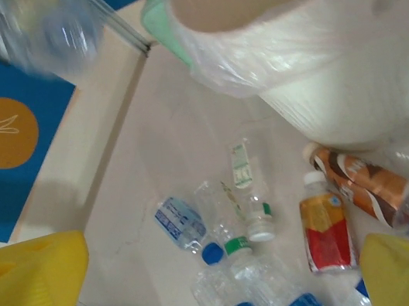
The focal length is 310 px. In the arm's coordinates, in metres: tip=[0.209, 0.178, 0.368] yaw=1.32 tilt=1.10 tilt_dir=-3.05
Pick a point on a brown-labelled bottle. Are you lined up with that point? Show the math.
Brown-labelled bottle: at (367, 187)
Spot straight below the gripper: (392, 297)
Error right in the image ≈ 0.009 m, after correcting for the viewing angle (in raw pixels, the point is left of the landing spot)
Error up in the image ≈ 0.113 m
Image right, in the arm's axes = (cos(yaw), sin(yaw)) = (cos(1.32), sin(1.32)) = (0.248, 0.969)
Image up, in the arm's axes = (-sin(yaw), cos(yaw)) = (-0.969, 0.248)
Move = error right * image right + error up * image up = 0.009 * (0.248, 0.969) + 0.113 * (-0.969, 0.248) = (-0.107, 0.037) m
Target = tip + move = (0.209, 0.178) + (-0.107, 0.037) = (0.102, 0.215) m
Length of the move = sqrt((-0.107)^2 + 0.037^2) = 0.113 m
Lined up (within 0.02 m)? 0.113 >= 0.02, so no
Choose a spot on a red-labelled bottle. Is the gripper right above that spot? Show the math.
Red-labelled bottle: at (326, 233)
Spot straight below the gripper: (392, 297)
Error right in the image ≈ -0.048 m
Error up in the image ≈ 0.067 m
Image right, in the arm's axes = (cos(yaw), sin(yaw)) = (cos(1.32), sin(1.32)) = (0.248, 0.969)
Image up, in the arm's axes = (-sin(yaw), cos(yaw)) = (-0.969, 0.248)
Move = error right * image right + error up * image up = -0.048 * (0.248, 0.969) + 0.067 * (-0.969, 0.248) = (-0.077, -0.030) m
Target = tip + move = (0.209, 0.178) + (-0.077, -0.030) = (0.132, 0.148) m
Length of the move = sqrt((-0.077)^2 + (-0.030)^2) = 0.083 m
Lined up (within 0.02 m)? 0.083 >= 0.02, so no
